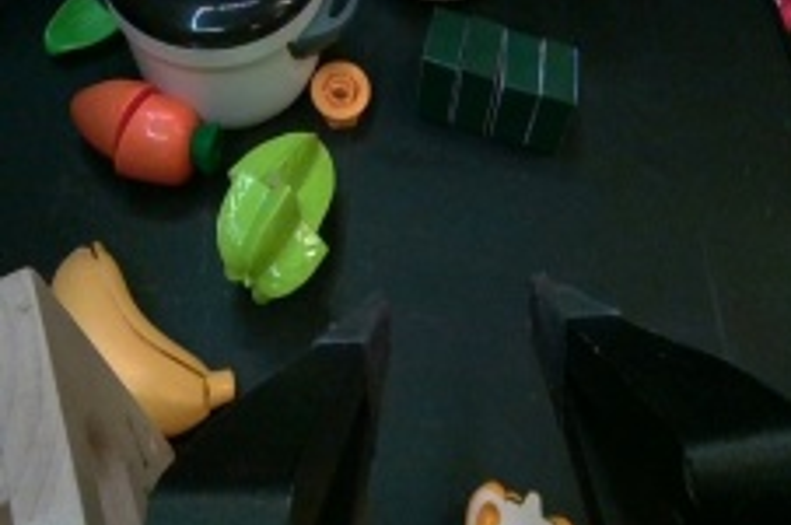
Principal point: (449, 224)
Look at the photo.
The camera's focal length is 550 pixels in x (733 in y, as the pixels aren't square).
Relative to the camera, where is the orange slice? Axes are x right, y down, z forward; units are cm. -6.5, -6.0, 34.0
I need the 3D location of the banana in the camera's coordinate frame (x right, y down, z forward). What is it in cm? -13.8, 4.2, 23.9
